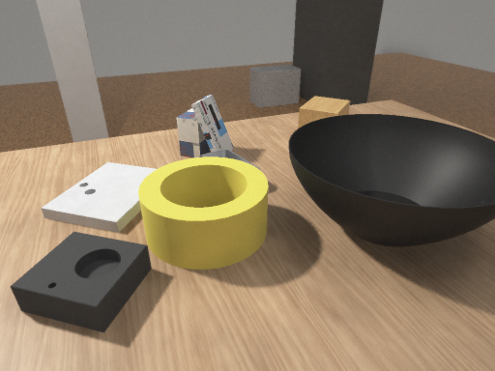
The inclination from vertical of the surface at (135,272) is 0 deg.
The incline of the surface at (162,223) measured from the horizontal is 90 deg.
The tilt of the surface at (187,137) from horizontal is 90 deg.
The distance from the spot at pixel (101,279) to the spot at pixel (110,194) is 14.1 centimetres.
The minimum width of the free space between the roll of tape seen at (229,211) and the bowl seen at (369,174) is 2.5 centimetres.
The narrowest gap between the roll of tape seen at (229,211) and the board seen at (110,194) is 2.1 centimetres.
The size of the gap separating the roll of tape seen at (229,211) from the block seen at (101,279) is 1.1 centimetres.
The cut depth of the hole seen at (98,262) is 1.0 centimetres.
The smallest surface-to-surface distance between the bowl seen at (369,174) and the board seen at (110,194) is 15.1 centimetres.
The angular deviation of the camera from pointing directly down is 60 deg.
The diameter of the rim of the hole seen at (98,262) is 3.2 centimetres.
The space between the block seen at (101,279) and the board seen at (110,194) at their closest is 3.5 centimetres.
